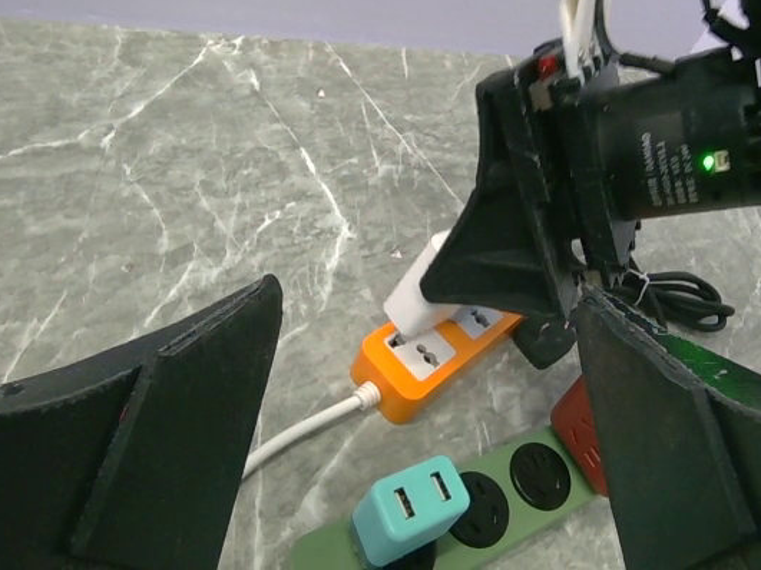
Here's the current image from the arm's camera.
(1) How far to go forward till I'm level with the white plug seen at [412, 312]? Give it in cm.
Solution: 7.5 cm
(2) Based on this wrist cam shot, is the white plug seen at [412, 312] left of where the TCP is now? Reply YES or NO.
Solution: YES
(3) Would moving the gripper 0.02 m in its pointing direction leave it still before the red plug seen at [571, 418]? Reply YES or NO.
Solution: YES
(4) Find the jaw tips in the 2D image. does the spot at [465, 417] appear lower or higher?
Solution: lower
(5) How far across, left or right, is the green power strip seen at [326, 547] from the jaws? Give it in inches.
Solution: 1.9 in left
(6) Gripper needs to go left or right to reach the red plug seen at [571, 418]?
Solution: right
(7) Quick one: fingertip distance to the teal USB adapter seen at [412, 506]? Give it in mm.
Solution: 125 mm
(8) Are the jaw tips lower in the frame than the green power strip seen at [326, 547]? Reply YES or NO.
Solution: NO
